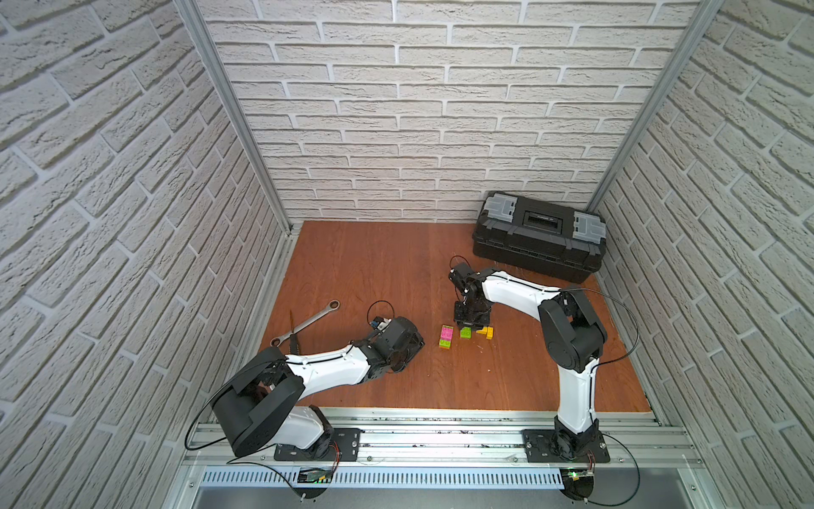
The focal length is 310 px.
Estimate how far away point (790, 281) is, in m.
0.552
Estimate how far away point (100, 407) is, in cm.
53.5
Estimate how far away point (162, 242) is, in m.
0.654
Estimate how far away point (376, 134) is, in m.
0.969
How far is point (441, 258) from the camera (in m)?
1.139
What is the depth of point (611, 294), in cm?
107.8
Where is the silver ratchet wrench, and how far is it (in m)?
(333, 306), 0.992 m
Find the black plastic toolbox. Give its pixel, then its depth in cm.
(554, 240), 96.6 cm
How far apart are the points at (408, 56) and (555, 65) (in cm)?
39.1
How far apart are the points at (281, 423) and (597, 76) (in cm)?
108.1
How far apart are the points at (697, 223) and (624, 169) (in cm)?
34.3
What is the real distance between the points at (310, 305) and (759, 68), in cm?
122.1
